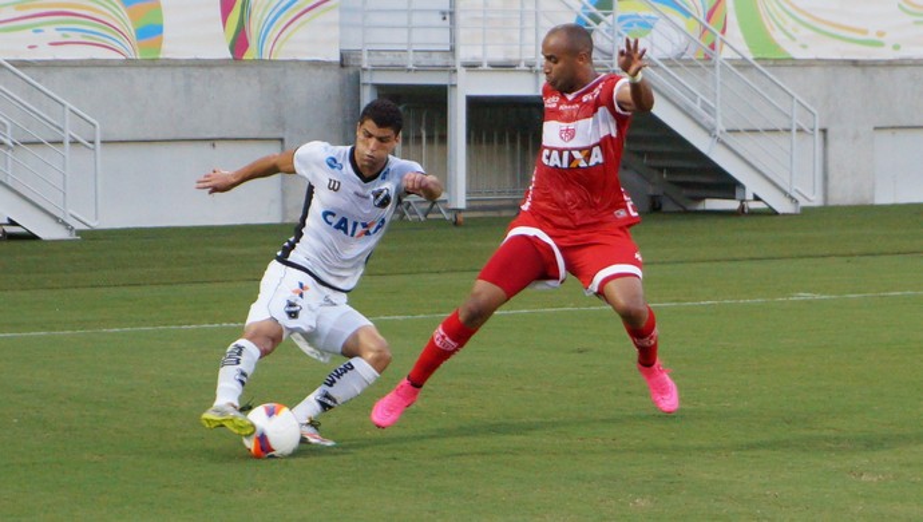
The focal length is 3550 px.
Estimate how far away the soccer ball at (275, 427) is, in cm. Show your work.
Edge pixels: (243, 438), (301, 438)
True size: about 28.2 cm
Size in pixels = 301 - 243 = 58 px
Depth = focal length * true size / size in pixels = 3550 * 28.2 / 58 = 1726.0 cm
